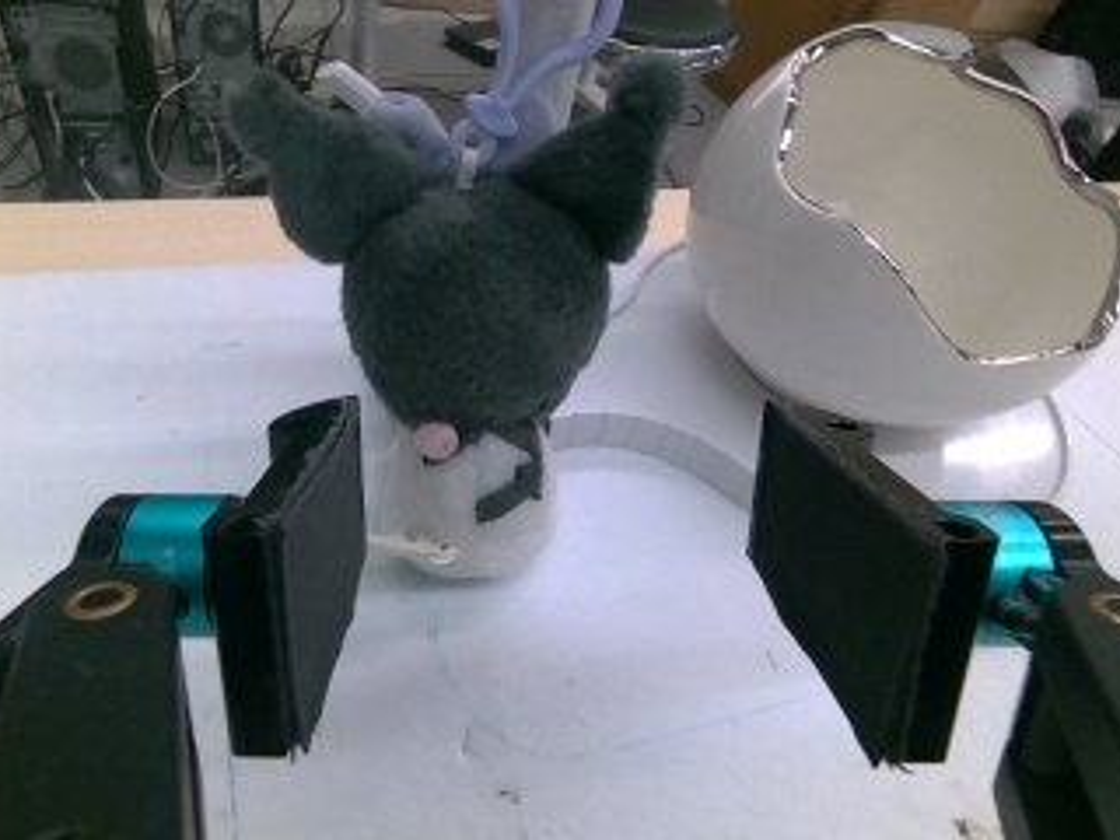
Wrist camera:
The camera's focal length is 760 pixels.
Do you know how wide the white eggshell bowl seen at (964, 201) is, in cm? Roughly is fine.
The estimated width of the white eggshell bowl seen at (964, 201) is 13 cm.
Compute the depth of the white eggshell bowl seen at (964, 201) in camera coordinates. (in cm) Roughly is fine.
The white eggshell bowl seen at (964, 201) appears at a camera distance of 28 cm.
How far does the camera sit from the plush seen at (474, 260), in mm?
The plush seen at (474, 260) lies at roughly 159 mm from the camera.
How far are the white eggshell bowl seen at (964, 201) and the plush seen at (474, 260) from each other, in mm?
Straight-line distance, the white eggshell bowl seen at (964, 201) to the plush seen at (474, 260): 217 mm.
